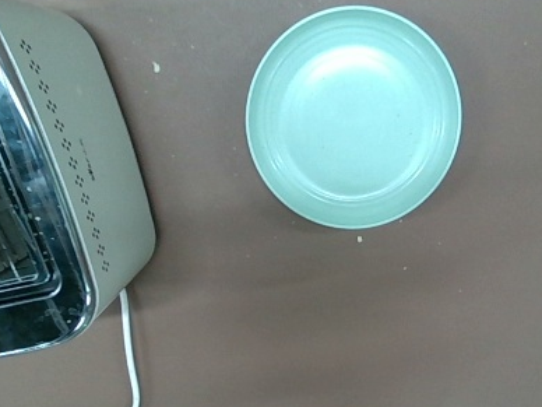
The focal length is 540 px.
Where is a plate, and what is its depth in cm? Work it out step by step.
Pixel: (355, 108)
Opposite edges: (353, 6), (353, 228)
Size in the image = 228 - 6 = 222 px
True size ~ 20.0 cm
Depth = focal length * true size / size in the image = 540 * 20.0 / 222 = 48.6 cm
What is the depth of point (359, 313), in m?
0.59
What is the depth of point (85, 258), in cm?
38.5
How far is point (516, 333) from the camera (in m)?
0.60
